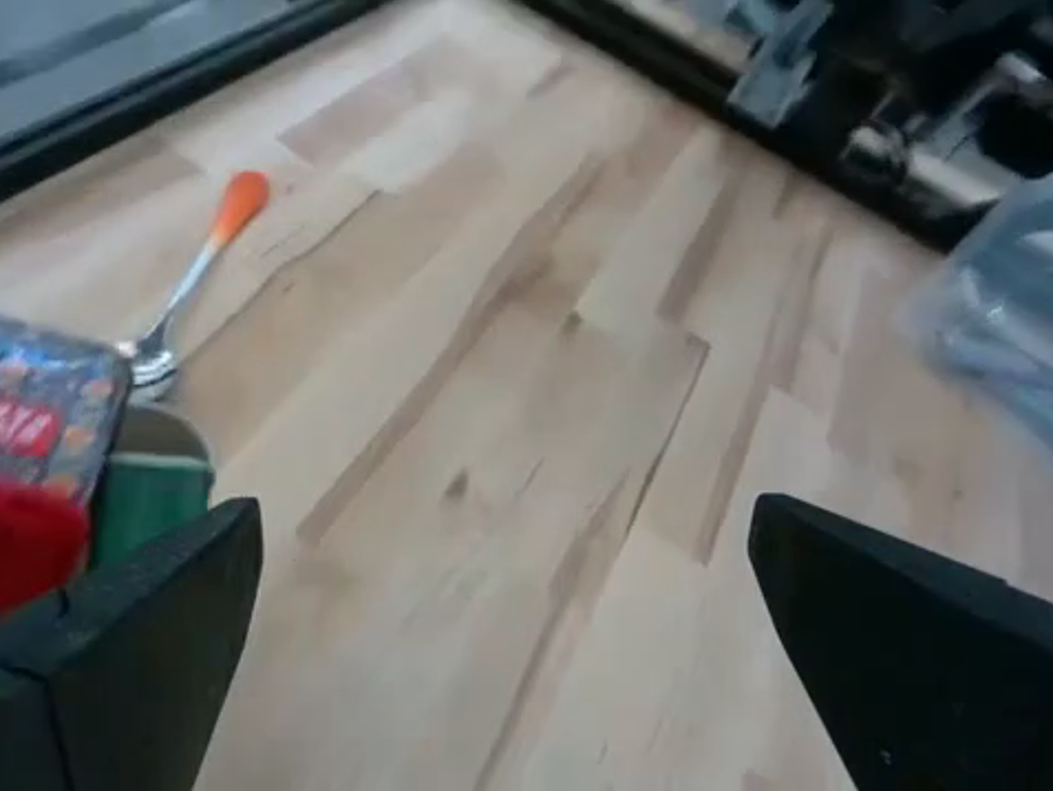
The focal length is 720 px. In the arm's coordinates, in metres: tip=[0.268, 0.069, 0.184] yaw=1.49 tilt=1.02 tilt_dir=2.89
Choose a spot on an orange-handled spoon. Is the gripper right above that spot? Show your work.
Orange-handled spoon: pixel (151, 356)
Spot straight below the gripper: (324, 764)
Error right in the picture: about -0.100 m
Error up in the picture: about 0.165 m
Picture right, in the arm's axes = (cos(yaw), sin(yaw)) = (cos(1.49), sin(1.49)) = (0.081, 0.997)
Picture up, in the arm's axes = (-sin(yaw), cos(yaw)) = (-0.997, 0.081)
Move = error right * picture right + error up * picture up = -0.100 * (0.081, 0.997) + 0.165 * (-0.997, 0.081) = (-0.173, -0.086) m
Target = tip + move = (0.268, 0.069) + (-0.173, -0.086) = (0.095, -0.017) m
Length of the move = sqrt((-0.173)^2 + (-0.086)^2) = 0.193 m
Lined up (within 0.02 m)? 0.193 >= 0.02, so no
